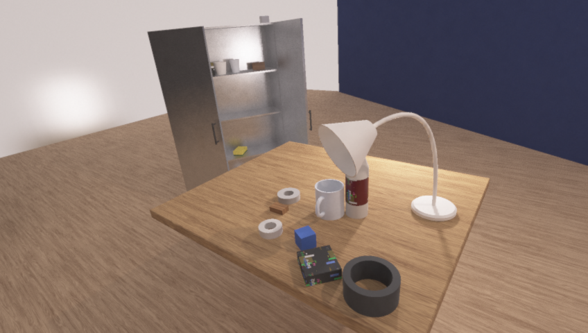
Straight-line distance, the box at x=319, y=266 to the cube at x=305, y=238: 8.7 centimetres.
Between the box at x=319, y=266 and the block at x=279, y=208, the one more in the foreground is the box.
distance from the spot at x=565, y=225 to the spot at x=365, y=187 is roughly 162.4 centimetres
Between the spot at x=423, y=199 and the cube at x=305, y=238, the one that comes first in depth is the cube at x=305, y=238.
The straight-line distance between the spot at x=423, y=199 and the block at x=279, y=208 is 39.8 centimetres.
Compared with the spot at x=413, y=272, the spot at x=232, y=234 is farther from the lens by 16.8 centimetres.
